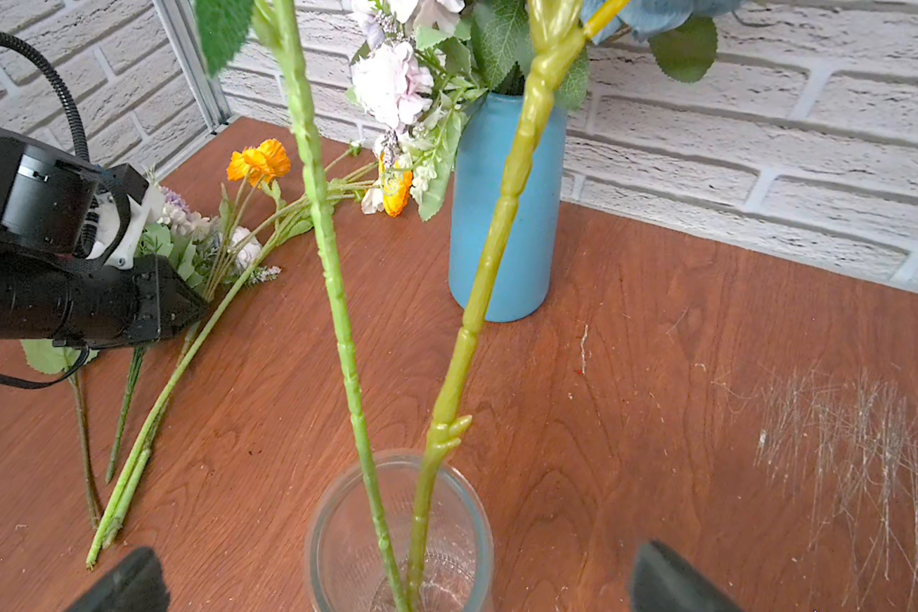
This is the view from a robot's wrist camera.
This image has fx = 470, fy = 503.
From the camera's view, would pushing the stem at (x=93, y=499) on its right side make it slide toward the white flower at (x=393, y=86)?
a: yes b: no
b: no
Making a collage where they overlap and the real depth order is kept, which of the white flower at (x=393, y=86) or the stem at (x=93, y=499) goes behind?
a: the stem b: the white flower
a: the stem
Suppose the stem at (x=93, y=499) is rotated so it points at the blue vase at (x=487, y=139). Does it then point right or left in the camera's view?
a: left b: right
b: right
